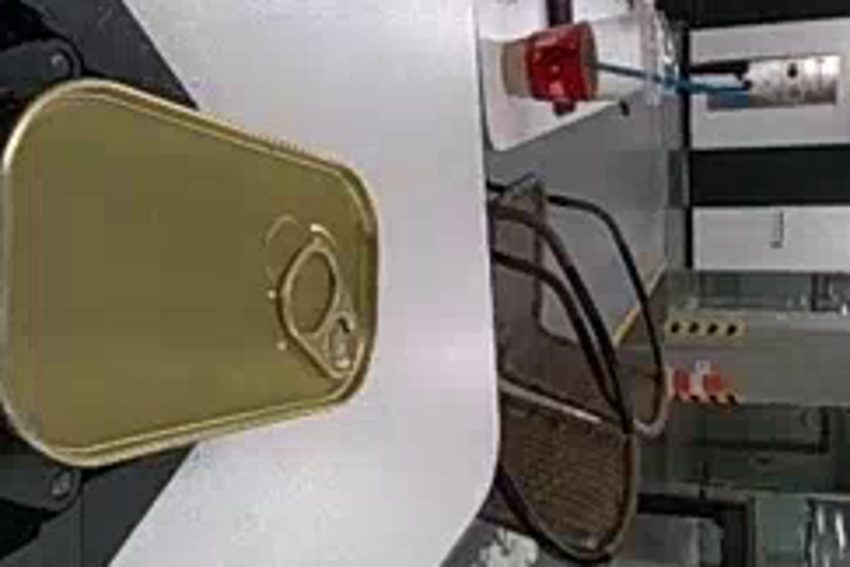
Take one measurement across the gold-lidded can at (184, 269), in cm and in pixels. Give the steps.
Real size ≈ 5.7 cm
Edges: (181, 445), (188, 109)
Apparent size = √((188 − 181)² + (445 − 109)²) = 336 px
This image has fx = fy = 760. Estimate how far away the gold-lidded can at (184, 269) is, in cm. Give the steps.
Distance from the camera = focal length × real size / apparent size = 760 × 5.7 / 336 = 12.9 cm
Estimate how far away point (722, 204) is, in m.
9.397
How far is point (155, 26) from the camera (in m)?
0.188
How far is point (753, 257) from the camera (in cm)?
945.3
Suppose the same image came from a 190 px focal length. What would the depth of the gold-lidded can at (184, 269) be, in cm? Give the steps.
Distance from the camera = focal length × real size / apparent size = 190 × 5.7 / 336 = 3.2 cm
